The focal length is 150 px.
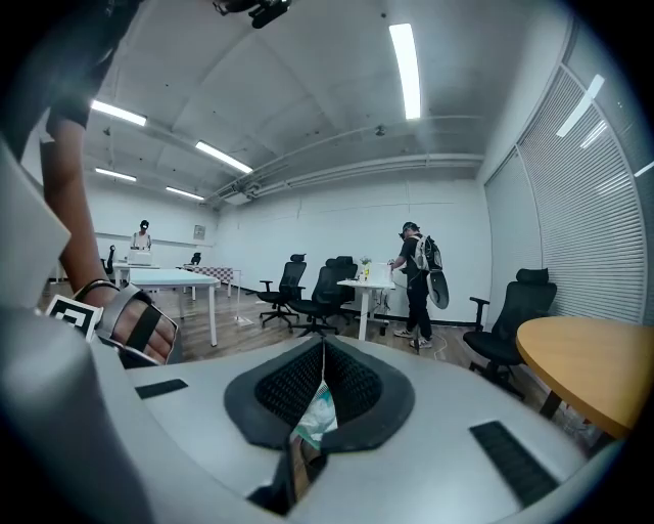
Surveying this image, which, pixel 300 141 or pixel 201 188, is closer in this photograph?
pixel 300 141

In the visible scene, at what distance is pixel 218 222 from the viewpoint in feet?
17.47

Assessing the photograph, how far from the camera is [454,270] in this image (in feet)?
6.90

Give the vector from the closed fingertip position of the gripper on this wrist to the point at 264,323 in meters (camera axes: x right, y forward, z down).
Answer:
(-0.890, 1.973, 0.883)

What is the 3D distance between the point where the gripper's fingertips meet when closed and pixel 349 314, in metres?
2.98

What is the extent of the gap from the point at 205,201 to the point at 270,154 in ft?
10.60

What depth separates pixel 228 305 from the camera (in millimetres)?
2815

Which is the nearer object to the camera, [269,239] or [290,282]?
[290,282]

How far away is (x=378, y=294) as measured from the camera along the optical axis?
2662 mm

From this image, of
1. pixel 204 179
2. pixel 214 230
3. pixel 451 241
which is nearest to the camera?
pixel 451 241

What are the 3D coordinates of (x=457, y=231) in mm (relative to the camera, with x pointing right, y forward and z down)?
(2221, 2109, -476)

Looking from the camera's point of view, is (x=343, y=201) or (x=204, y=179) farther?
(x=204, y=179)

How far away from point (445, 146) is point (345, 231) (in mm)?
2578

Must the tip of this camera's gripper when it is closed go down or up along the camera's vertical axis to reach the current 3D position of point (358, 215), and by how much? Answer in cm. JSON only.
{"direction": "up", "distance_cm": 93.8}

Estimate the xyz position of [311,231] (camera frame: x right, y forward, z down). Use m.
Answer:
(-0.318, 3.397, -0.632)

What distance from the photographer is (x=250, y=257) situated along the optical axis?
13.927 ft

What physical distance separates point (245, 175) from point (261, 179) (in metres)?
0.95

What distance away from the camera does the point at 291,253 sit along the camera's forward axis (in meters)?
3.60

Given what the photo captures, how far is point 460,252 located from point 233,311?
409.8cm

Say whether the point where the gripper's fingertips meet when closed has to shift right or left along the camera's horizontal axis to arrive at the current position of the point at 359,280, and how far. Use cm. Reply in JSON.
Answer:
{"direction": "right", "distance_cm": 42.6}

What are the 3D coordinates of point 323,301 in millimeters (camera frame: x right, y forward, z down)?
(-25, 1929, 529)

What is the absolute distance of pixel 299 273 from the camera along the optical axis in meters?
2.49

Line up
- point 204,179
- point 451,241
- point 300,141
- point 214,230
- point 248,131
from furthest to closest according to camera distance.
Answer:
point 214,230 → point 204,179 → point 300,141 → point 248,131 → point 451,241

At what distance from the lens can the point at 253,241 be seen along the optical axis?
4240mm

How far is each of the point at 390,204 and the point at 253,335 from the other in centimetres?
308.9

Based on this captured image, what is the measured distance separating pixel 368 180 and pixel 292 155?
5.845 ft

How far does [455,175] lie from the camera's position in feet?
6.99
